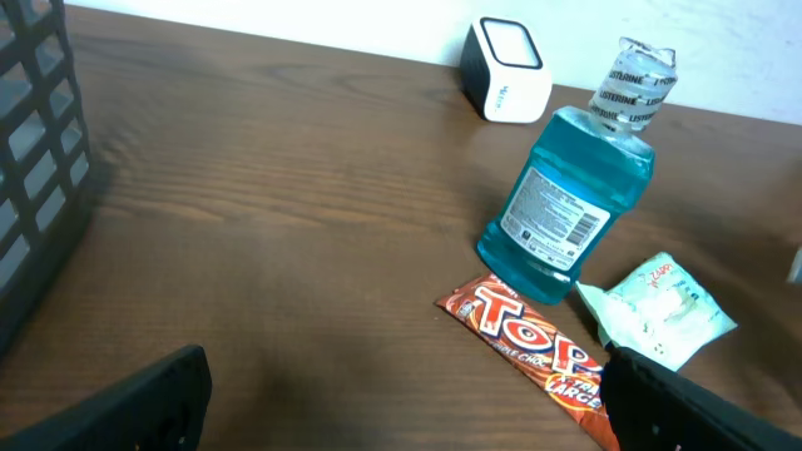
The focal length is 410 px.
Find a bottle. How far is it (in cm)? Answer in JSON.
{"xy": [585, 174], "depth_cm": 24.1}
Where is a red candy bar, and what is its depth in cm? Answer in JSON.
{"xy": [483, 305], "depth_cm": 27.3}
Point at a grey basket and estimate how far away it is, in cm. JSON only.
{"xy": [45, 160], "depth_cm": 20.0}
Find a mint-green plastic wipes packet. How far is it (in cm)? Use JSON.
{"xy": [661, 318], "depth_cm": 28.7}
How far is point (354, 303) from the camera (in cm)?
27.0
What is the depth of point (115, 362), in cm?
21.1
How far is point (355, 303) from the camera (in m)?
0.270
